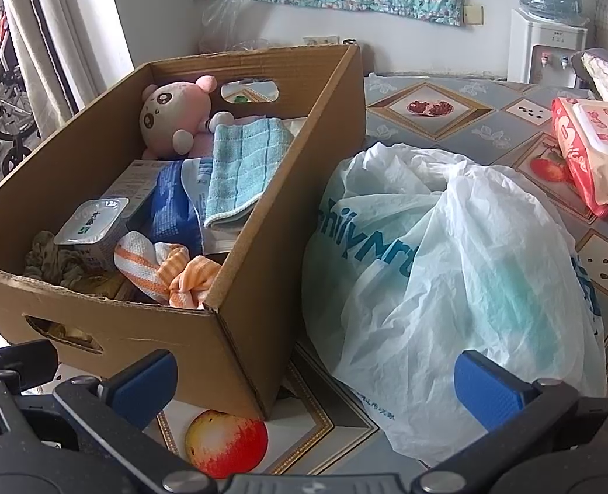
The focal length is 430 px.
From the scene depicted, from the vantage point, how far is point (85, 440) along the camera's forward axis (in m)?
0.068

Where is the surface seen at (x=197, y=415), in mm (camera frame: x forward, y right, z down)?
(271, -72, 113)

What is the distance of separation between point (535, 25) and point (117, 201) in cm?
160.9

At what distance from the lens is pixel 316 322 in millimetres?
262

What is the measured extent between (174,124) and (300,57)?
16.5 centimetres

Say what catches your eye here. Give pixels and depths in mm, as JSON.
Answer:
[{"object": "white plastic bag", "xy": [448, 281], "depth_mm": 204}, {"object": "pink plush toy", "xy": [173, 115], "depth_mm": 477}, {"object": "orange-and-white striped cloth", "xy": [164, 272], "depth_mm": 312}, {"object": "folded blue checked towel", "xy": [243, 167], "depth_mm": 389}, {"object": "cardboard box", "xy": [243, 316], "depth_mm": 216}, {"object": "white lidded tub", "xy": [91, 226], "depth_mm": 347}]

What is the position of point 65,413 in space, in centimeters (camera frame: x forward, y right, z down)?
(7.3, -4.8, 3.3)

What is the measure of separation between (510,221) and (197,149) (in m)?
0.350

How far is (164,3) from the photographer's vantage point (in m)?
1.635

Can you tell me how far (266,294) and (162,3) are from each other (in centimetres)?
186.3

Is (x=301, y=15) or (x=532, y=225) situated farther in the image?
(x=301, y=15)

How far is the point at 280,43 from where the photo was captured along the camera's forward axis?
75.79 inches

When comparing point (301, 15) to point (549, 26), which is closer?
point (549, 26)

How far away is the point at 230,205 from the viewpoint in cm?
35.2

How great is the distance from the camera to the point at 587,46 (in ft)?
4.406

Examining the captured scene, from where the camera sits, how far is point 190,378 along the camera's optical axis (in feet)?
0.797

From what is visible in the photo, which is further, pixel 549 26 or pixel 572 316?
pixel 549 26

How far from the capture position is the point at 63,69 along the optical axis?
4.901 feet
